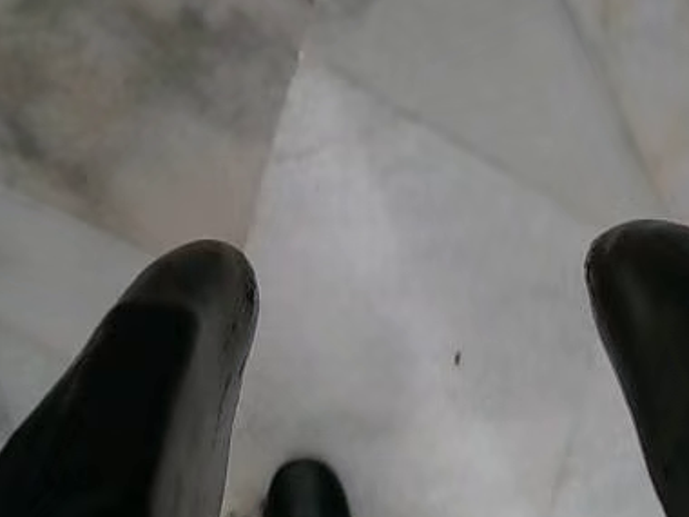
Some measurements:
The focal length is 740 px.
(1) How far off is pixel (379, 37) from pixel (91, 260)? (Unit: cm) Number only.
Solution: 32.5
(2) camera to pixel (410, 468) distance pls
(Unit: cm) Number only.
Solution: 62.0
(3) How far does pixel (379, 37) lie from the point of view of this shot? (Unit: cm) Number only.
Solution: 65.4
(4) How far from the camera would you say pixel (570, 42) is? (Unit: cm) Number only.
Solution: 64.7
